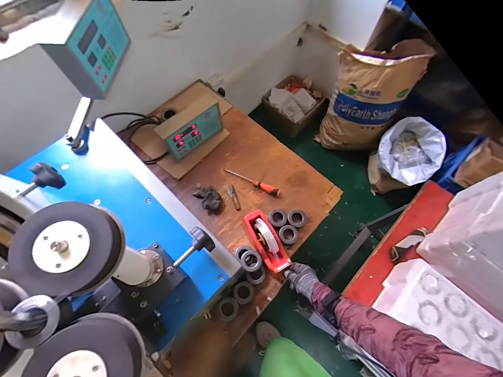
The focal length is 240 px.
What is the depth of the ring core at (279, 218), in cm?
79.5
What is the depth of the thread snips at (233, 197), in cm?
84.5
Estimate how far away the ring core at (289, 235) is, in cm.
77.5
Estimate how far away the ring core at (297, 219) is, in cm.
79.7
